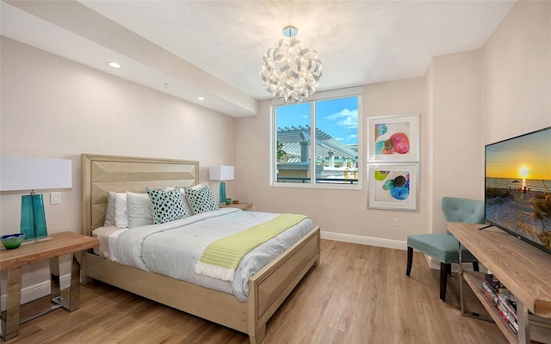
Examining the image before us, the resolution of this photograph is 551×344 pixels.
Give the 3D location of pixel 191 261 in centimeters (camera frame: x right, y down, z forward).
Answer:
(-69, 73, 191)

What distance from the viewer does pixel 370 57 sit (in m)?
2.99

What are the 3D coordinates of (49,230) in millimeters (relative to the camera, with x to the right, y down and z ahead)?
(-2296, 599, 2373)

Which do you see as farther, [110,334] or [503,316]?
[110,334]

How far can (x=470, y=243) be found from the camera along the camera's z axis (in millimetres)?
1704

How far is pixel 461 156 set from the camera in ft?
9.47

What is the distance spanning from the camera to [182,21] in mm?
2307

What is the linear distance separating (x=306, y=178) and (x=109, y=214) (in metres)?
3.18

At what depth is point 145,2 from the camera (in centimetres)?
204

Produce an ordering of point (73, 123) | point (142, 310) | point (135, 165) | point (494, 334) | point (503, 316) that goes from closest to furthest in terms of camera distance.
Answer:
point (503, 316), point (494, 334), point (142, 310), point (73, 123), point (135, 165)

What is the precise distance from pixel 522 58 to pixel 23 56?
4427mm

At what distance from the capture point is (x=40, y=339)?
1786 mm

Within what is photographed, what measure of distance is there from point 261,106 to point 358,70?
2.09 m

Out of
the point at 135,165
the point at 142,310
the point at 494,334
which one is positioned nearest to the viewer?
the point at 494,334

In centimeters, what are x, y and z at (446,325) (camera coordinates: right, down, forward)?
(141, 127, 193)

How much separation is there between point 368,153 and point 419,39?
178 cm

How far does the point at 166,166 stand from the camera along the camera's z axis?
358cm

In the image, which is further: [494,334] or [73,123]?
[73,123]

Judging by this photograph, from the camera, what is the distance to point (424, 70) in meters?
3.38

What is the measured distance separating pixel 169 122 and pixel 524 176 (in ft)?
13.1

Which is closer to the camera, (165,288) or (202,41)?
(165,288)

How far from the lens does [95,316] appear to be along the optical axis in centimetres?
206

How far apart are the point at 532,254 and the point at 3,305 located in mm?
4088
